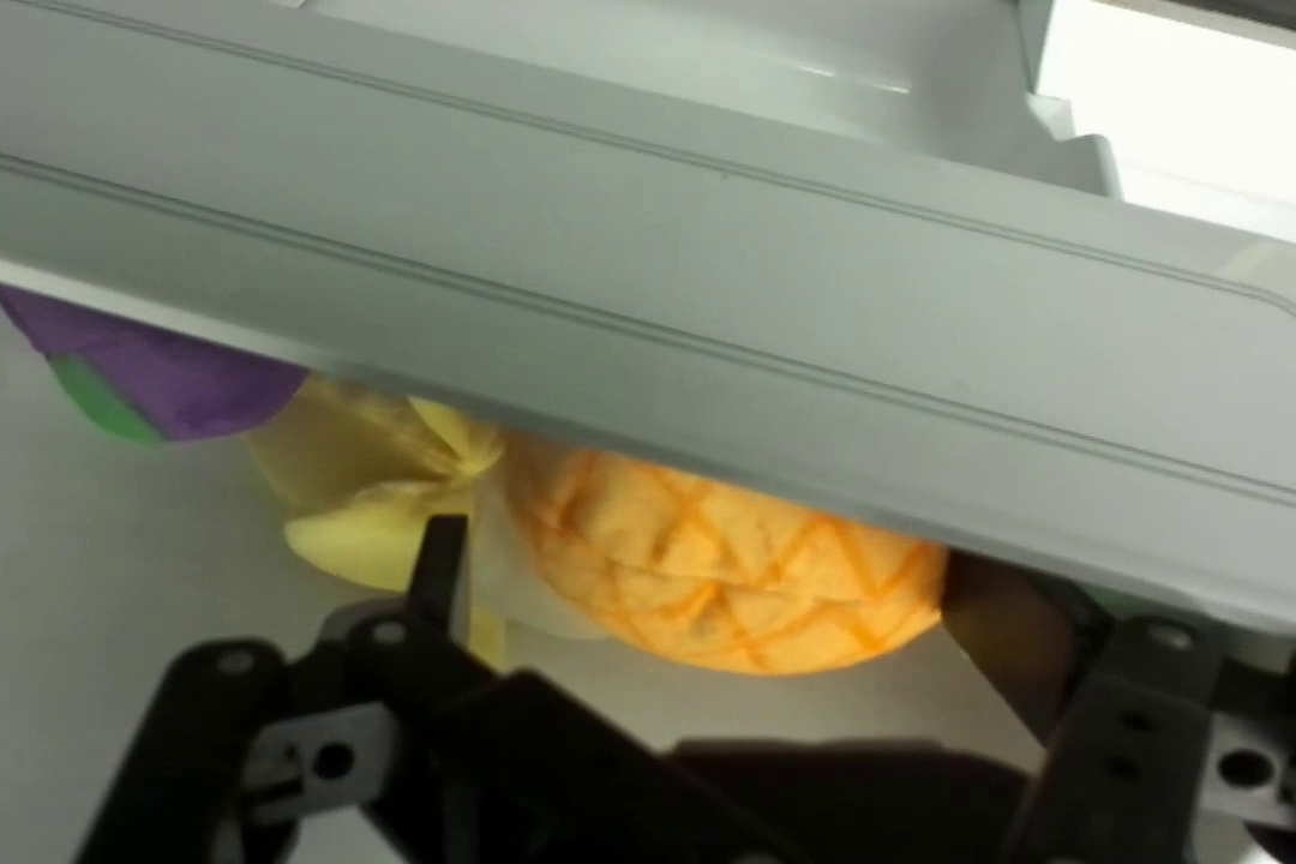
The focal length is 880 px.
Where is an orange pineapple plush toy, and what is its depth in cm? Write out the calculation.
Pixel: (733, 580)
Edges: (514, 520), (921, 633)
Size in the image = sqrt((921 - 514)**2 + (633 - 520)**2) = 422 px
Actual size ~ 7.9 cm
Depth = focal length * actual size / size in the image = 880 * 7.9 / 422 = 16.5 cm
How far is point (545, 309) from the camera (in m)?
0.140
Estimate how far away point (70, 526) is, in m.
0.287
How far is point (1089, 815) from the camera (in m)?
0.076
